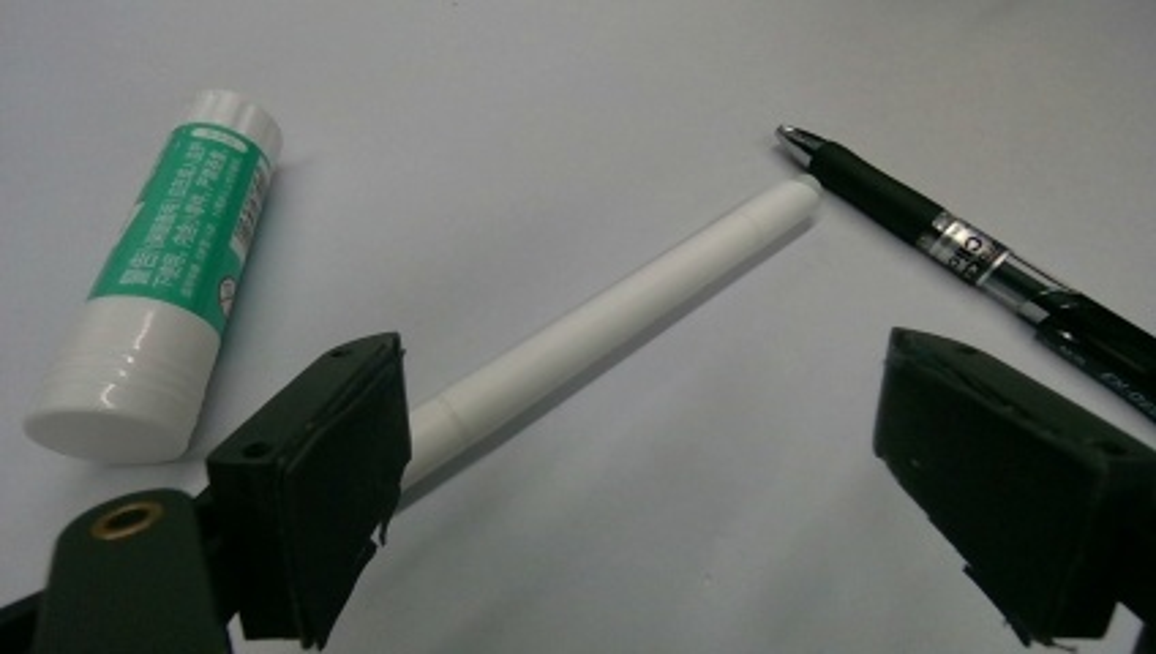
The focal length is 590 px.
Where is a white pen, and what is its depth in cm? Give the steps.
Position in the image: (614, 312)
Endpoints: (589, 303), (617, 346)
Size in pixels = √((617 - 589)² + (346 - 303)²) = 51 px
Physical size ≈ 1.2 cm
Depth = focal length · physical size / size in pixels = 590 · 1.2 / 51 = 13.9 cm
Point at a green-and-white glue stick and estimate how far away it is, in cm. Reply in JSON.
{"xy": [156, 284], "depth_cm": 12.1}
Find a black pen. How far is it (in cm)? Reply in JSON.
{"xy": [969, 252], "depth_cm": 15.5}
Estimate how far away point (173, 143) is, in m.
0.147
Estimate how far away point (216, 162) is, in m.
0.145
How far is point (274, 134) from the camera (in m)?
0.165
